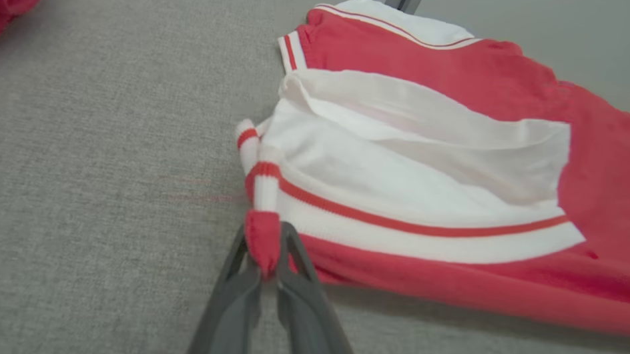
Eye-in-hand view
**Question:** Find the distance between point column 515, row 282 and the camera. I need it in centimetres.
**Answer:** Around 14.0 centimetres.

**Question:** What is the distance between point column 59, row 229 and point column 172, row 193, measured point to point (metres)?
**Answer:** Roughly 0.045 metres.

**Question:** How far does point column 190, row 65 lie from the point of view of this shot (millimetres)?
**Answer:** About 192 millimetres.

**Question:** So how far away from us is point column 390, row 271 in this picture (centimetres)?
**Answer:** 12.9 centimetres, roughly.

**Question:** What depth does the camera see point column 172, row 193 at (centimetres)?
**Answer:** Looks like 13.4 centimetres.

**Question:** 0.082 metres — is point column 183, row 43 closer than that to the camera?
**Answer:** Nope

